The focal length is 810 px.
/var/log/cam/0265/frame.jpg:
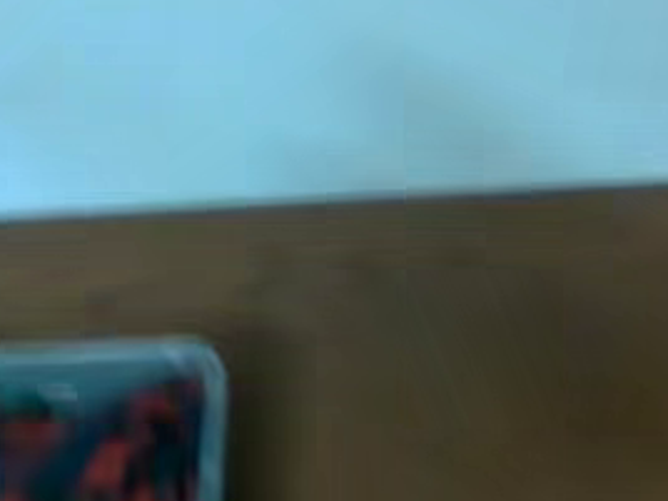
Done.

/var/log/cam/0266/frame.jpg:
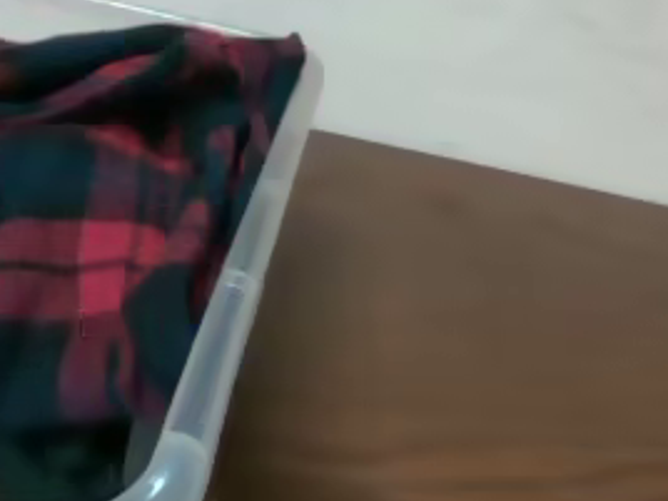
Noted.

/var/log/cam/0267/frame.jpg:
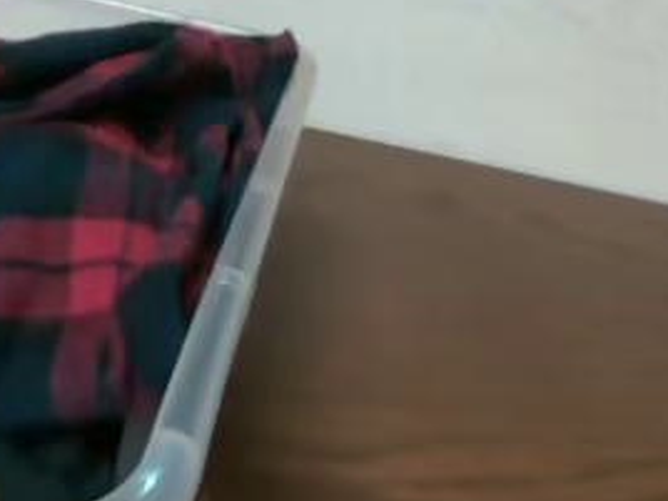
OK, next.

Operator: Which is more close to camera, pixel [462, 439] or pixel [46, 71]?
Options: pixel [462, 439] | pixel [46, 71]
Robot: pixel [46, 71]
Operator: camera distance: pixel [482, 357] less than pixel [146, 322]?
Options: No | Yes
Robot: No
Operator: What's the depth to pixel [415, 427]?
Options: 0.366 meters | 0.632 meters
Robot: 0.366 meters
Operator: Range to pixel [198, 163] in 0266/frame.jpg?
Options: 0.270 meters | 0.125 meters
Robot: 0.270 meters
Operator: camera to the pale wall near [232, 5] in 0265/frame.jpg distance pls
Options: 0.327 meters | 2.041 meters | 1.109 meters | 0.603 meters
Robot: 0.603 meters
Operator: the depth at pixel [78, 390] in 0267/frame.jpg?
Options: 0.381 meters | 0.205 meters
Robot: 0.205 meters
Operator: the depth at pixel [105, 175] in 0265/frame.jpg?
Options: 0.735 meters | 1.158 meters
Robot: 0.735 meters
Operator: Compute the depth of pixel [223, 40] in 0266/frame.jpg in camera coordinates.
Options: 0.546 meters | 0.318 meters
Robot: 0.318 meters
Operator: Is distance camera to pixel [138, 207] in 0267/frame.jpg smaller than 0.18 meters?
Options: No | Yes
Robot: No
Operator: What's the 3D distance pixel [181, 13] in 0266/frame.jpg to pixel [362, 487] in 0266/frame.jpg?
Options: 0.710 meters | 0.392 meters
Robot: 0.392 meters
